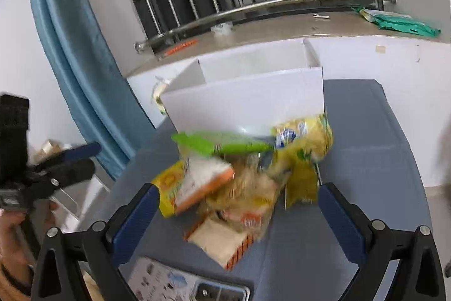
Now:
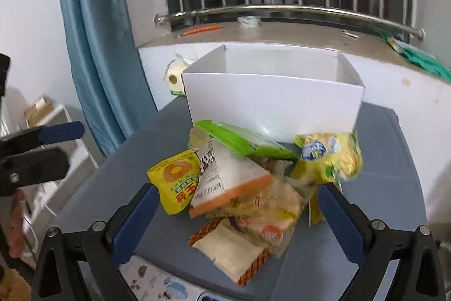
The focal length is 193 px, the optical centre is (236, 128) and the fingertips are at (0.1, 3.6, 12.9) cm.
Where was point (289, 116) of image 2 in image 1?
[261, 112]
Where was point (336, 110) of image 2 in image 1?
[302, 95]
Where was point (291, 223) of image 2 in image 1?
[267, 208]
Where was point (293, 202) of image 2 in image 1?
[268, 189]
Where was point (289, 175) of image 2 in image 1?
[267, 165]
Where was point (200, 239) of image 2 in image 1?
[192, 234]
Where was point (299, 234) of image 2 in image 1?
[278, 218]
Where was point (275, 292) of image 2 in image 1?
[262, 273]
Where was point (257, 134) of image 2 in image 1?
[233, 134]
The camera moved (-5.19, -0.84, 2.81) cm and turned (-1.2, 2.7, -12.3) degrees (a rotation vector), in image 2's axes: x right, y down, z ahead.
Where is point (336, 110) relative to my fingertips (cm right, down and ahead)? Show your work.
Same point in image 1: (302, 95)
Lens distortion: too large to triangulate
Estimated depth ≈ 25.5 cm
Right of the camera ≈ 14.6 cm
Down from the camera ≈ -2.7 cm
Offset = (right, down, depth) − fingertips = (14.6, -2.7, 25.5) − (0.1, 3.6, 12.9) = (14.5, -6.3, 12.6) cm
Would closing now pinch that exact spot? no
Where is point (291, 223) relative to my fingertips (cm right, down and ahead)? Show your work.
Same point in image 1: (267, 208)
Lens distortion: too large to triangulate
Estimated depth ≈ 18.0 cm
Right of the camera ≈ 5.8 cm
Down from the camera ≈ 9.9 cm
Offset = (right, down, depth) − fingertips = (5.8, 9.9, 18.0) − (0.1, 3.6, 12.9) = (5.7, 6.3, 5.1) cm
Would closing now pinch that exact spot? no
